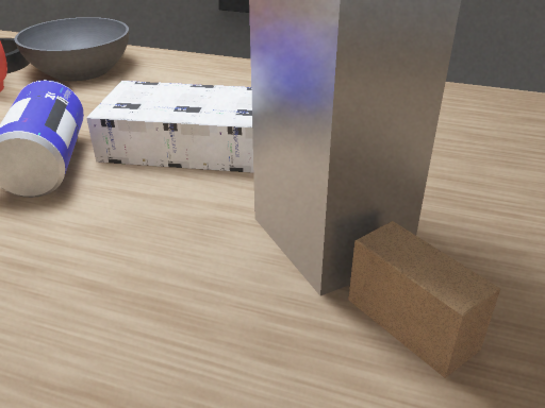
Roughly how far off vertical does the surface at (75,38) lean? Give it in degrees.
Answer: 33°
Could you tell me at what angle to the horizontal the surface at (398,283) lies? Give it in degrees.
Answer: 90°
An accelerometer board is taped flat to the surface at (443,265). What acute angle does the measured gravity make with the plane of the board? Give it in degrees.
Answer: 90°
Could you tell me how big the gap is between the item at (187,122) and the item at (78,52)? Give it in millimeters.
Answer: 118 millimetres
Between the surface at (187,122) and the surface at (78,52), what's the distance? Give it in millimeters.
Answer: 255 millimetres
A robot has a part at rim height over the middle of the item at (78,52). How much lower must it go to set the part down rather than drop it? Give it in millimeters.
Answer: 47 millimetres
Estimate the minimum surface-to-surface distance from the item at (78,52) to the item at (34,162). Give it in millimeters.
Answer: 128 millimetres
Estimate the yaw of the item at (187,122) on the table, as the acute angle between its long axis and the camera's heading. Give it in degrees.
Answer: 82°
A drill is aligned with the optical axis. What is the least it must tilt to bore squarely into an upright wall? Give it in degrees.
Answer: 35°
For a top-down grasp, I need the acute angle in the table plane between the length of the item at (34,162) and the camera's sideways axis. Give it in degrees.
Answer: 82°
